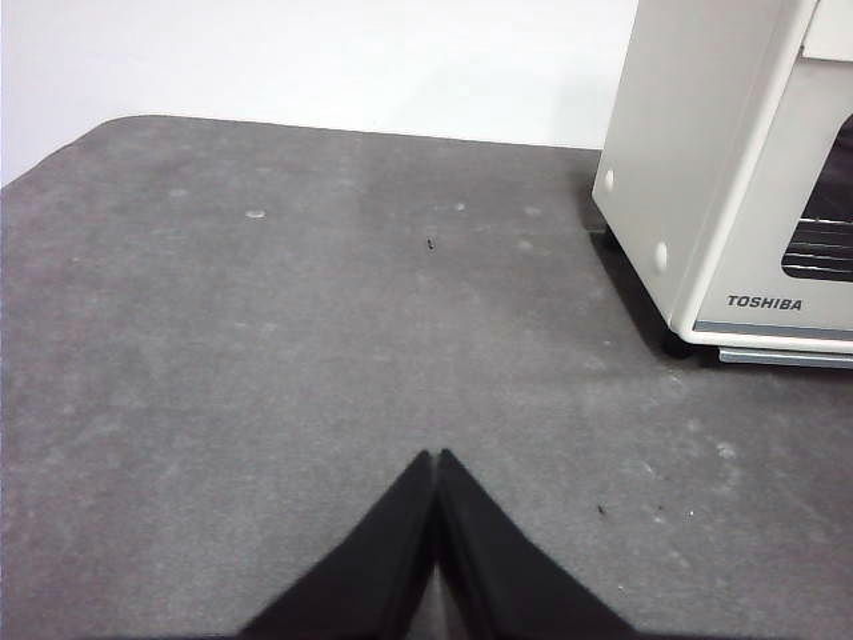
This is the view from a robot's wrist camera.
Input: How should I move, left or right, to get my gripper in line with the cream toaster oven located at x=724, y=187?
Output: Right, as far as I can tell.
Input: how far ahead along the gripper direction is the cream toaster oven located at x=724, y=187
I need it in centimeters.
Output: Close to 19.5 cm.
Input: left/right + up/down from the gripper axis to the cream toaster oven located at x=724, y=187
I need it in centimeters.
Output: It's 13.9 cm right and 2.8 cm up.
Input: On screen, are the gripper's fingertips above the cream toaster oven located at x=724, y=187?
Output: No.
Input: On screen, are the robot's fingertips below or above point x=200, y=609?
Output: The robot's fingertips appear above point x=200, y=609 in the image.
